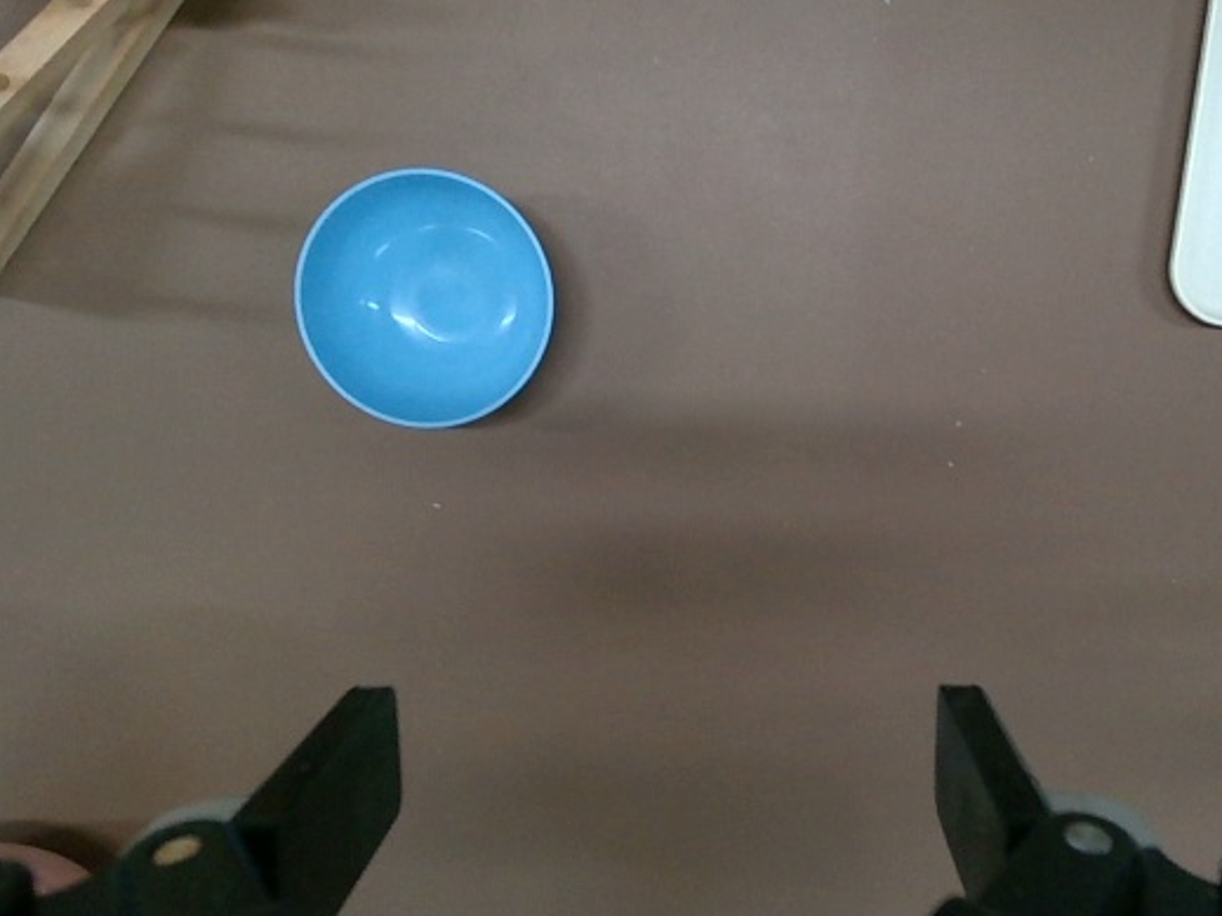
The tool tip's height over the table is three hundred sixty-nine millimetres.
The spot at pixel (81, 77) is nineteen millimetres above the table.
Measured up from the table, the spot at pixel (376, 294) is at twenty-three millimetres.
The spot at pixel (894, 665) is zero millimetres above the table.
